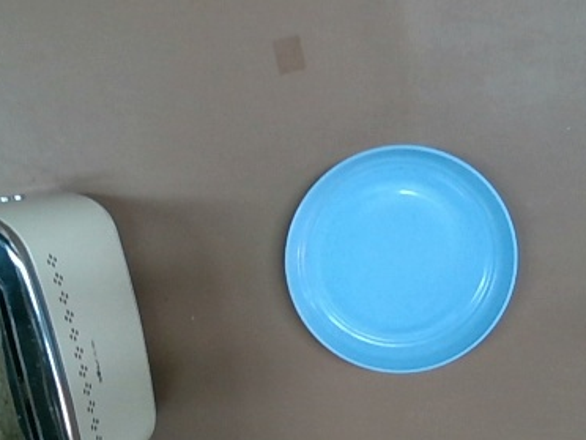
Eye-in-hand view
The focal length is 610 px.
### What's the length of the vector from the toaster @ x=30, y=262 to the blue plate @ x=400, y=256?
30.1 centimeters.

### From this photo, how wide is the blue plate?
19.9 centimeters.

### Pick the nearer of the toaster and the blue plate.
The toaster.

